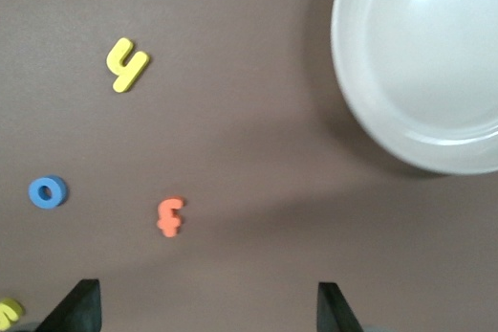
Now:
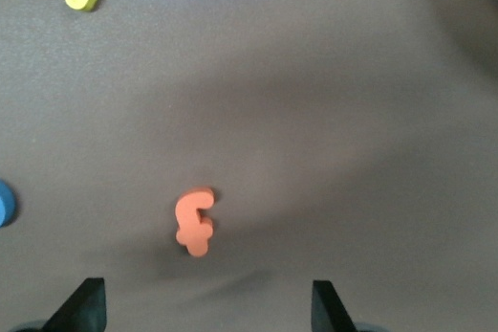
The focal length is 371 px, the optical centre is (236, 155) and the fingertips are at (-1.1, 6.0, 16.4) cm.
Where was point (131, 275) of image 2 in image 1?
[126, 243]
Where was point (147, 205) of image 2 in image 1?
[142, 202]
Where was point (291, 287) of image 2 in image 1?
[224, 265]
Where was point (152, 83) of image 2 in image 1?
[155, 134]
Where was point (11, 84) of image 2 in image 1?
[76, 125]
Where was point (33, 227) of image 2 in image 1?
[75, 208]
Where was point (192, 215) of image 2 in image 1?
[168, 212]
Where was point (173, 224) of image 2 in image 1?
[156, 215]
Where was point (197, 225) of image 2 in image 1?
[170, 218]
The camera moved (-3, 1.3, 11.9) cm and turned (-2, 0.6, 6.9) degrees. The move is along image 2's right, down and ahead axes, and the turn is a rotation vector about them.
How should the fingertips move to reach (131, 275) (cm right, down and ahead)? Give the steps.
Match in image 1: (126, 243)
Lens distortion: small
With the camera's turn undone = (126, 243) rotated by (2, -0.6, -6.9) degrees = (133, 242)
Disparity in y = 242 - 275 = -33 px
Pixels from centre = 242 - 155 = 87 px
Depth = (focal length × move down - pixels from centre × move ahead) / disparity = (371 × 1.3 - 87 × 11.9) / (-33) = (482.3 - 1035.3) / (-33) = -553 / (-33) = 16.8 cm
Right of the camera = (x - centre x) × depth / focal length = (131 - 236) × 16.8 / 371 = -4.8 cm
Down from the camera = (y - centre y) × depth / focal length = (275 - 155) × 16.8 / 371 = 5.4 cm
Offset = (right, down, depth) - fingertips = (-4.8, 5.4, 16.8) - (-1.1, 6.0, 16.4) = (-3.7, -0.6, 0.4) cm
If I closed now, would that point be between the fingertips? maybe
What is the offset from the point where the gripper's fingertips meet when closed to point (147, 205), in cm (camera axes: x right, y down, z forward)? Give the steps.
Match in image 1: (142, 202)
Lens distortion: small
With the camera's turn undone = (142, 202) rotated by (2, -0.6, -6.9) degrees = (144, 200)
Disparity in y = 200 - 205 = -5 px, too small to triangulate
Depth ≈ 17.0 cm
Right of the camera = (x - centre x) × depth / focal length = (147 - 236) × 17.0 / 371 = -4.1 cm
Down from the camera = (y - centre y) × depth / focal length = (205 - 155) × 17.0 / 371 = 2.3 cm
Offset = (right, down, depth) - fingertips = (-4.1, 2.3, 17.0) - (-1.1, 6.0, 16.4) = (-3.0, -3.7, 0.6) cm
If I closed now, would that point be between the fingertips? no
